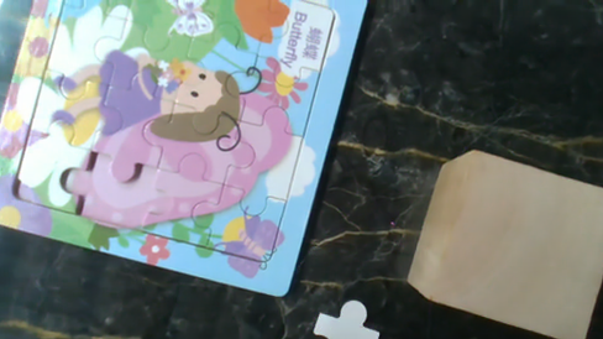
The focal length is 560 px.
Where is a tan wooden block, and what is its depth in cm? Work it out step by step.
Location: (519, 229)
Edges: (493, 319), (537, 170)
Apparent span = √((537 - 493)² + (319 - 170)²) = 155 px
Actual span ≈ 5.7 cm
Depth = focal length × actual span / apparent span = 560 × 5.7 / 155 = 20.6 cm
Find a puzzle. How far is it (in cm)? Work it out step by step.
Location: (162, 142)
Edges: (16, 68), (327, 151)
Apparent span = √((327 - 16)² + (151 - 68)²) = 322 px
Actual span ≈ 14.8 cm
Depth = focal length × actual span / apparent span = 560 × 14.8 / 322 = 25.7 cm
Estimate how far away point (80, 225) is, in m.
0.26
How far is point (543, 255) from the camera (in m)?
0.20
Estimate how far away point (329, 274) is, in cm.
26.4
